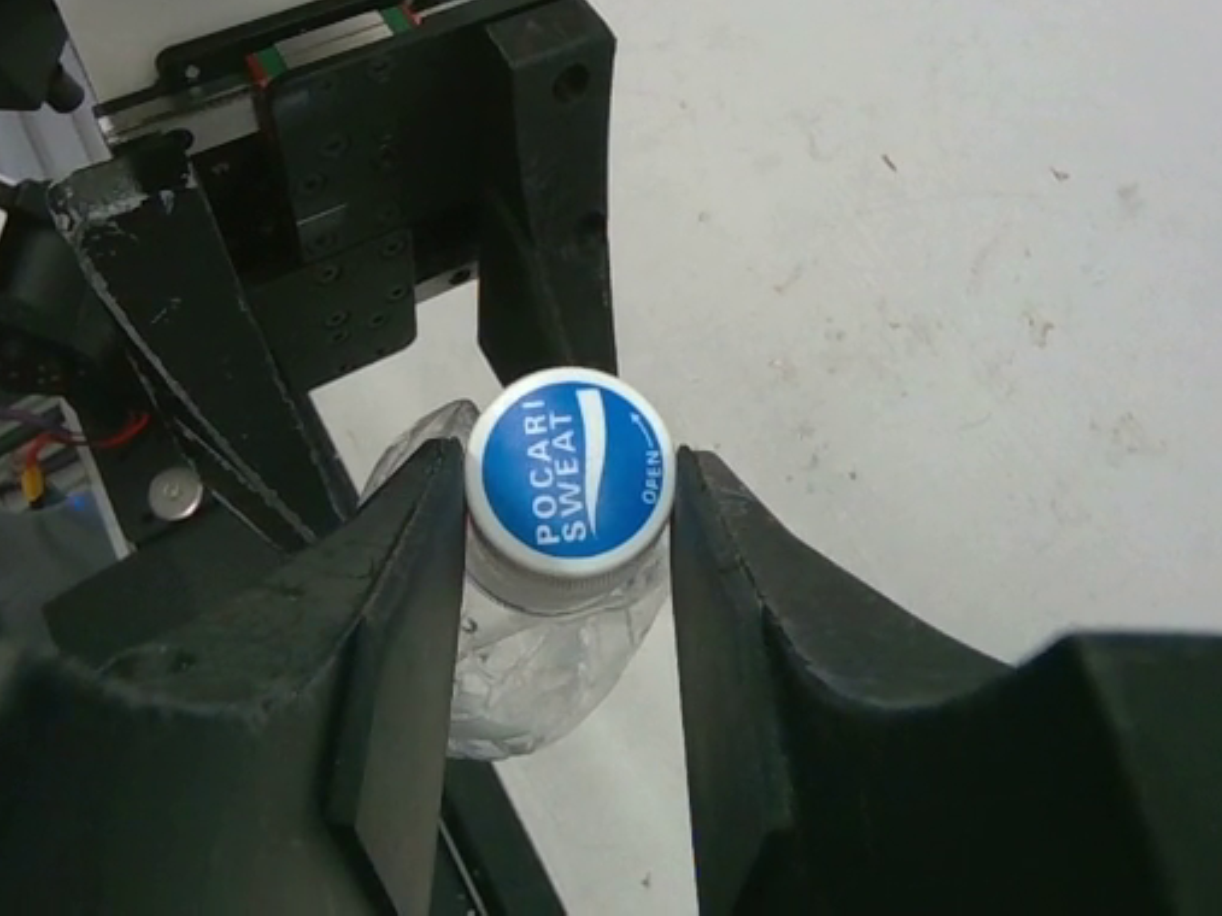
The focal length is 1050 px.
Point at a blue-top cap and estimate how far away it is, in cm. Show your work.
Location: (570, 444)
Edges: (570, 367), (570, 582)
Size in pixels = 582 - 367 = 215 px
True size ~ 2.9 cm
Depth = focal length * true size / size in pixels = 1050 * 2.9 / 215 = 14.2 cm
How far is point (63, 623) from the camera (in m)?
0.534
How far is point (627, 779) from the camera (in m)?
0.483
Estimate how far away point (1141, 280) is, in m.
0.551
